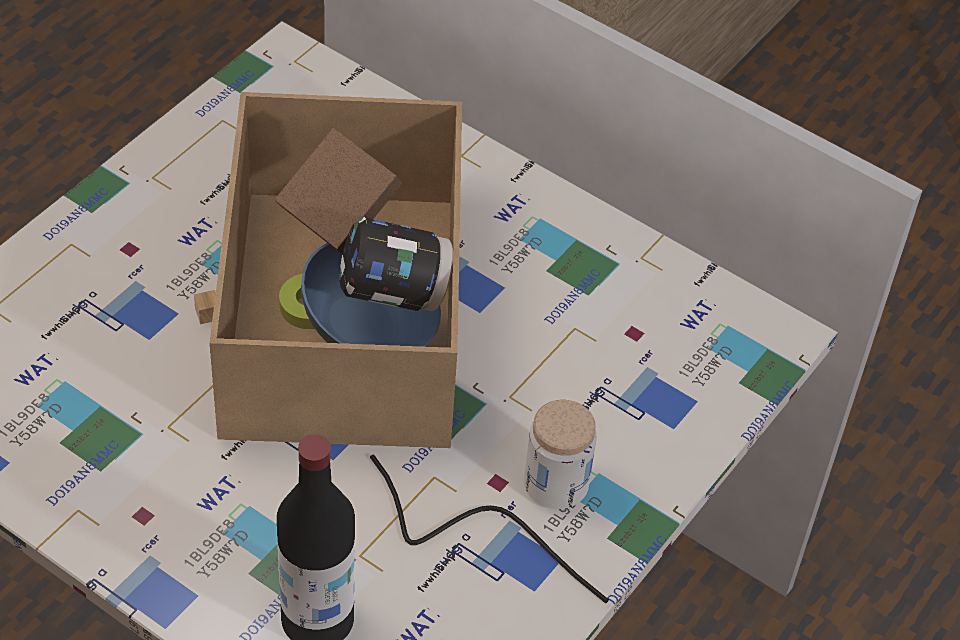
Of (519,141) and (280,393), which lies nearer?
(280,393)

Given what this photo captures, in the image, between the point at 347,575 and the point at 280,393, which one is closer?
the point at 347,575

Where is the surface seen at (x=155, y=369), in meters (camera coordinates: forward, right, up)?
(2.247, -0.371, -0.057)

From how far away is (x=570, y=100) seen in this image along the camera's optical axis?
8.324 ft

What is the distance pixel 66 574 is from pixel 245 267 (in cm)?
45.8

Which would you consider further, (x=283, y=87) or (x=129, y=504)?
(x=283, y=87)

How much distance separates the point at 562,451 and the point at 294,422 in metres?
0.307

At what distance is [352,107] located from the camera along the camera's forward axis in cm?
231.1

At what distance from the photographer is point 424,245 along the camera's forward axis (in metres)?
2.141

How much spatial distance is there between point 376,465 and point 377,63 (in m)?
0.769

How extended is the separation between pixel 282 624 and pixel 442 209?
2.030ft

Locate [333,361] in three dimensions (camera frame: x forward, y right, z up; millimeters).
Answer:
(2080, -155, -44)

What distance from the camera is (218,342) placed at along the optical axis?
6.757 feet

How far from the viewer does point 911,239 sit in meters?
3.419

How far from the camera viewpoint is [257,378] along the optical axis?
2.104m

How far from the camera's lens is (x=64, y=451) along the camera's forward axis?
85.32 inches

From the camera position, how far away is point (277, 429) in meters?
2.173
